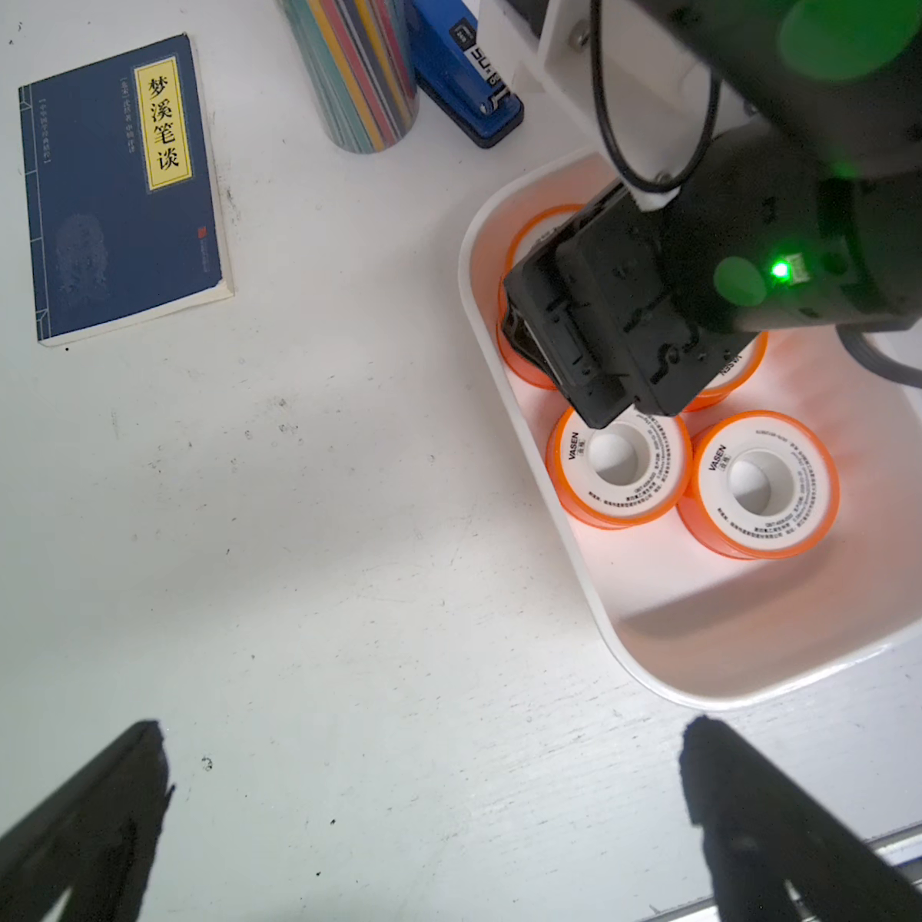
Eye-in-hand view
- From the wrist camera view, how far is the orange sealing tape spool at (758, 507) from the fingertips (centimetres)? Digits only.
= 25.0
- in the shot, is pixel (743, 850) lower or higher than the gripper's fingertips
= lower
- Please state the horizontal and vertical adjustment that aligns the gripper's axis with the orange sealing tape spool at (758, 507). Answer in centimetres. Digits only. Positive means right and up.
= (17.0, -6.0)
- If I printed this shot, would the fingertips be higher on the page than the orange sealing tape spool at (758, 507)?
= no
